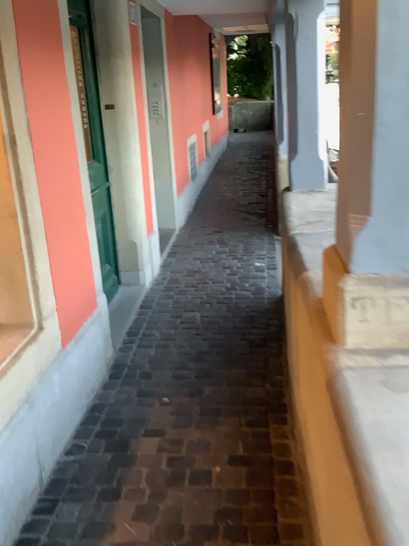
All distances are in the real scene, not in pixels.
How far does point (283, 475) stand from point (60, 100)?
1746 mm

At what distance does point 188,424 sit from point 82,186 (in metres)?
1.23

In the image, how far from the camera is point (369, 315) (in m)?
1.47

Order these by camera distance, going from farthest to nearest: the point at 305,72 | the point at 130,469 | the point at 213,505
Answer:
the point at 305,72 > the point at 130,469 > the point at 213,505

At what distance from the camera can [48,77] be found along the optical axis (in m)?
2.43

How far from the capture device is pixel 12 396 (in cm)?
200

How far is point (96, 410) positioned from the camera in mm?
2678

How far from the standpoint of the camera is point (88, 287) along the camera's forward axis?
9.49ft

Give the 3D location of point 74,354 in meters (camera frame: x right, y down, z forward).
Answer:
(-0.56, 0.35, 2.59)

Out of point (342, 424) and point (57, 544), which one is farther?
point (57, 544)

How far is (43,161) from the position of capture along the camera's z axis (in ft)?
7.63

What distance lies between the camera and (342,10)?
1.32 meters

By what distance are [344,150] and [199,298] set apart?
267 cm

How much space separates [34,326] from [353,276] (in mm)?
1283

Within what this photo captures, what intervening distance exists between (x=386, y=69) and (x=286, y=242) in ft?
4.16

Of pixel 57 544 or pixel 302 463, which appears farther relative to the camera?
pixel 57 544

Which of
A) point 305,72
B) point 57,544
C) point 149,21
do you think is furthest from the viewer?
point 149,21

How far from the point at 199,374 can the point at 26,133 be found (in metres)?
1.45

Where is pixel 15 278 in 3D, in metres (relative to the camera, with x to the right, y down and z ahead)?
(-0.70, 0.02, 2.21)

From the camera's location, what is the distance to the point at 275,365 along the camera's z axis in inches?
119

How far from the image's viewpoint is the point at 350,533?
1339 millimetres

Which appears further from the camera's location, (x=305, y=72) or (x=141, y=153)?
(x=141, y=153)

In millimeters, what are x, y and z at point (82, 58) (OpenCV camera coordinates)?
(-767, -1348, 3734)
